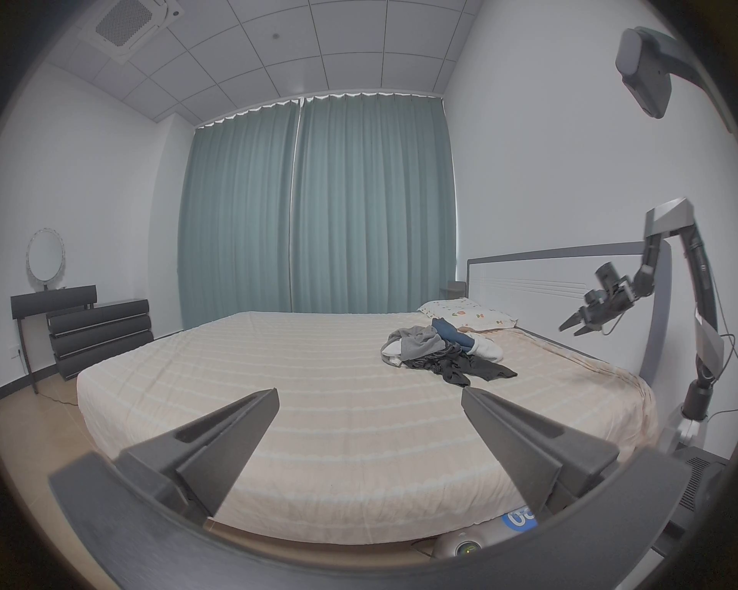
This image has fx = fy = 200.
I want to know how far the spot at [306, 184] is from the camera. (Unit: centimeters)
About 182.3 cm
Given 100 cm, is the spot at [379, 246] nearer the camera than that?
No
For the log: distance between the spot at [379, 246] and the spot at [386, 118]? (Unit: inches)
About 58.0 in
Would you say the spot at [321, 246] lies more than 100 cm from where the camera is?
Yes
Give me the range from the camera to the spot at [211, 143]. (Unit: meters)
About 1.741 m
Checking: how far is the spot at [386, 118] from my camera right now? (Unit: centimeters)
About 173.0 cm
